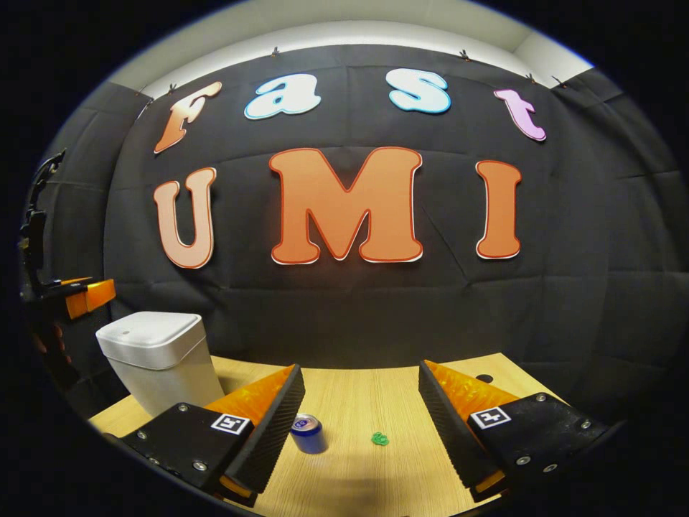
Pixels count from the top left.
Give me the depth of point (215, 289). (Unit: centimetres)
84 centimetres, roughly.
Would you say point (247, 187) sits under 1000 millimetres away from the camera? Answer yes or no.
Yes.
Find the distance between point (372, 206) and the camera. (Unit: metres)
Maybe 0.78 metres.
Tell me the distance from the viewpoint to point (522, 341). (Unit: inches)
The camera is 33 inches from point (522, 341).
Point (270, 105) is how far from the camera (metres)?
Maybe 0.75 metres.
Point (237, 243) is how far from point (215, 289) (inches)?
Approximately 9 inches.
